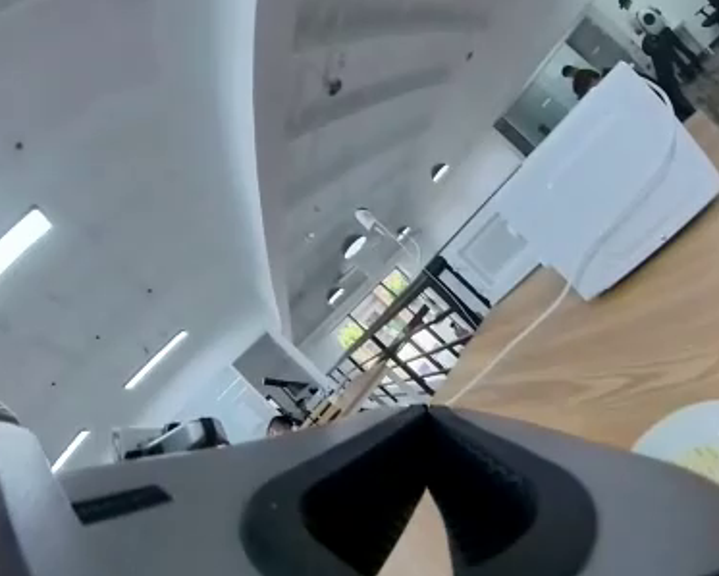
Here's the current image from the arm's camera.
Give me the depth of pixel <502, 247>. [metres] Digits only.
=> 0.810
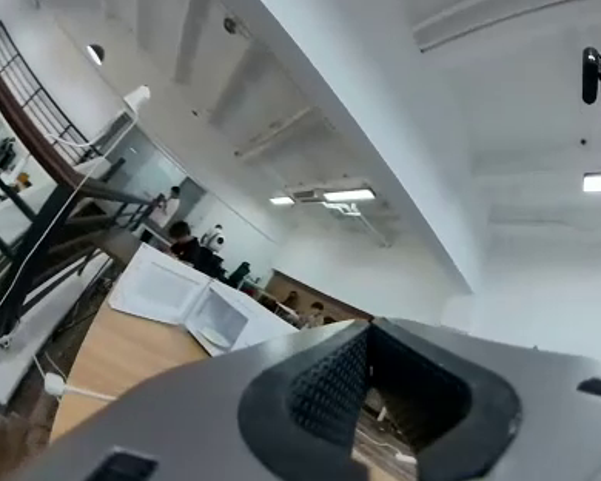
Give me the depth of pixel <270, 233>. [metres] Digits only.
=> 7.088
